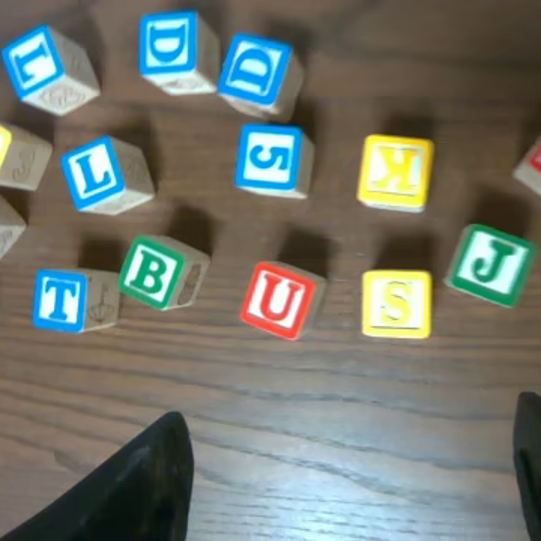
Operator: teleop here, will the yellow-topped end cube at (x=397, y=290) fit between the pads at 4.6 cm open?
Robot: Yes.
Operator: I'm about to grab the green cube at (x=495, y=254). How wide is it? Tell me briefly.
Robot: Best guess: 3.2 cm.
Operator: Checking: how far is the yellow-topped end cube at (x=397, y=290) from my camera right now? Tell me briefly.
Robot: Around 22.2 cm.
